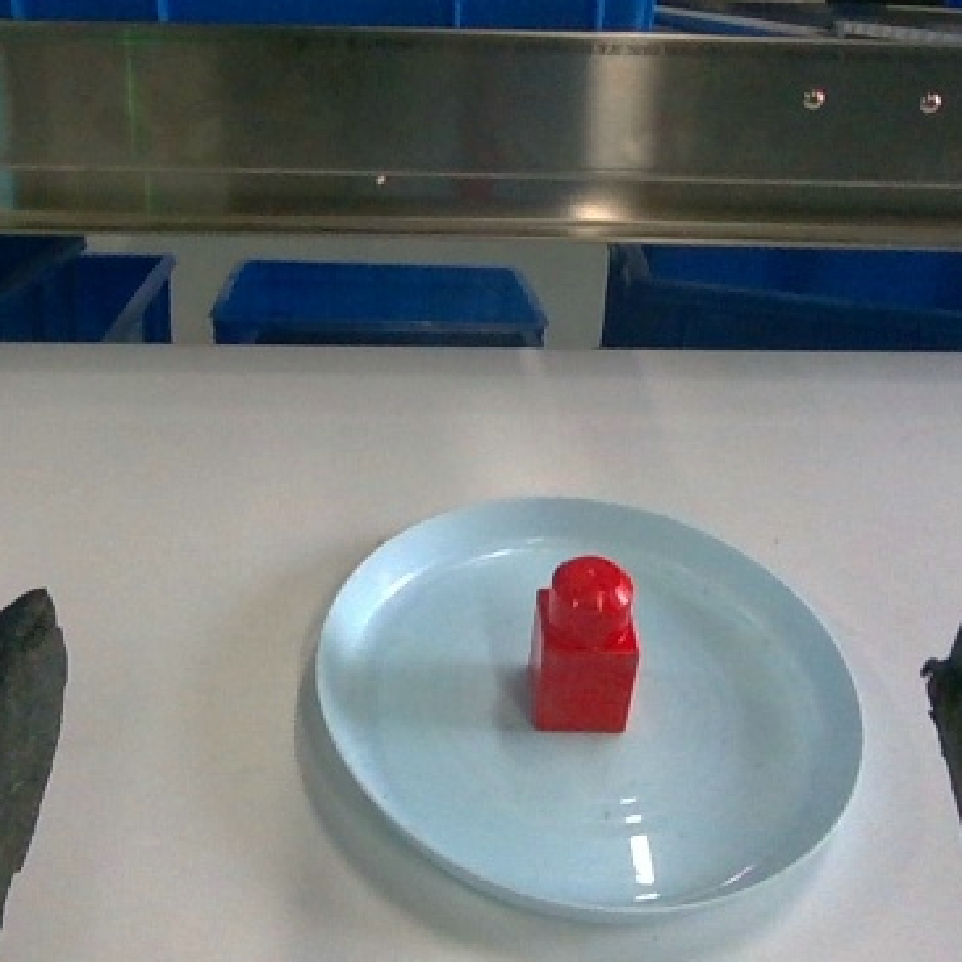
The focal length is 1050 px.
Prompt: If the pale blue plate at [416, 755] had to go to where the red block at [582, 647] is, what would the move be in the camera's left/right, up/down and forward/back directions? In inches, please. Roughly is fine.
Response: right: 2, up: 1, back: 0

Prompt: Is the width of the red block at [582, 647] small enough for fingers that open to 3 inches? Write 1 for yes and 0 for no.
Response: 1

